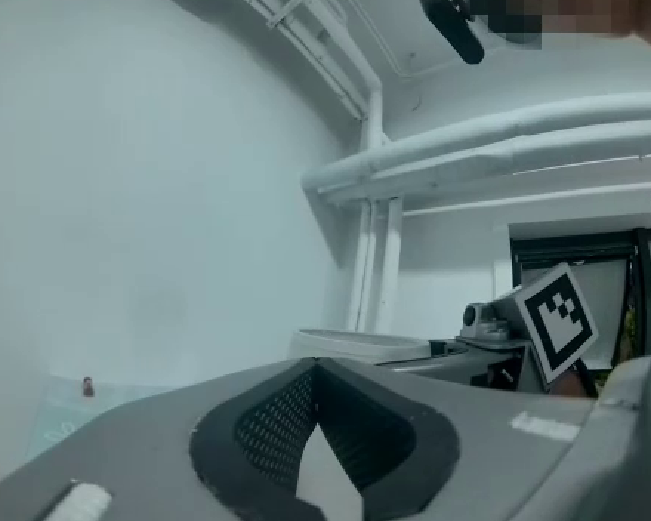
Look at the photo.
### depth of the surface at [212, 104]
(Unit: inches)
About 35.1 inches

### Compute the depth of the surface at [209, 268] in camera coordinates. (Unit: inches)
About 36.1 inches

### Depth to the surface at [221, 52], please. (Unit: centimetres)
About 89.2 centimetres

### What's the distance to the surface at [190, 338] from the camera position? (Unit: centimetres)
About 83.8 centimetres

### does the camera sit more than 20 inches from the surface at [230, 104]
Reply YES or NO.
YES

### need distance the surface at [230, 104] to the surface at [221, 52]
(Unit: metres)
About 0.380 metres

